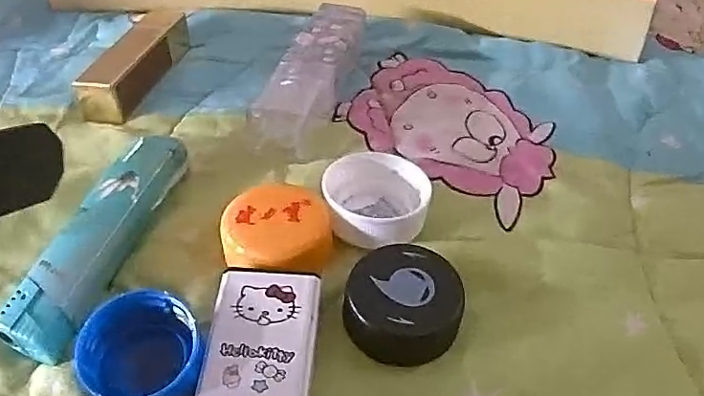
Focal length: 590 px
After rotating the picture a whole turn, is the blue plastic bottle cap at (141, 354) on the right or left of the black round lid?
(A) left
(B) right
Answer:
A
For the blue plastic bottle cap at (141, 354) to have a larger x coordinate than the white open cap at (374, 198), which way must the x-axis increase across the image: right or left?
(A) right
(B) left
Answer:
B
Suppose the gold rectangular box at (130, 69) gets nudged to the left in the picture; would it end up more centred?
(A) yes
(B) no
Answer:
B
